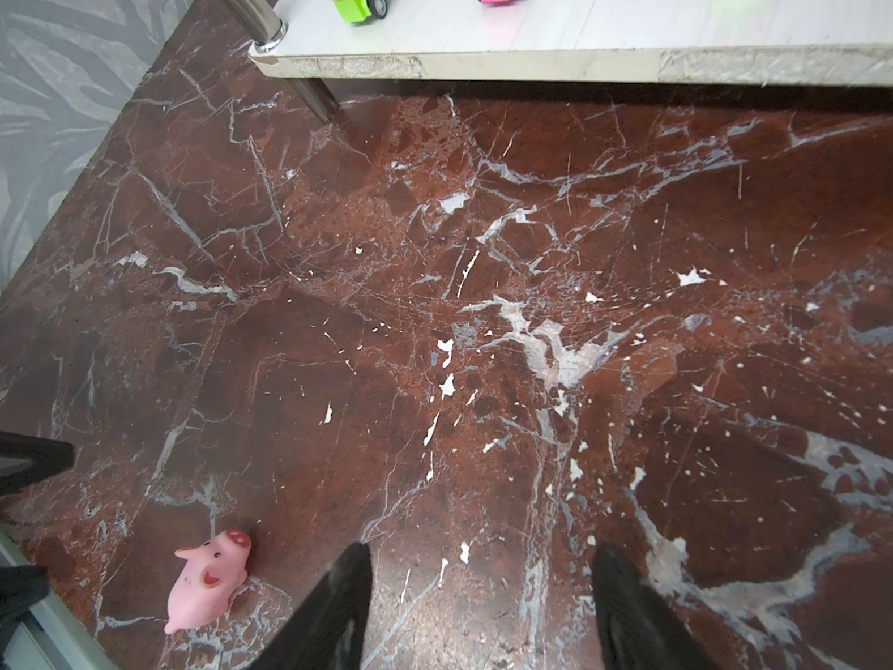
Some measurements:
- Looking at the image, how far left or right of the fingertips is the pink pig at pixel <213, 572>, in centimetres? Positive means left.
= 14.2
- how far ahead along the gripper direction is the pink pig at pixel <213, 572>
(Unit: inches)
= 2.9
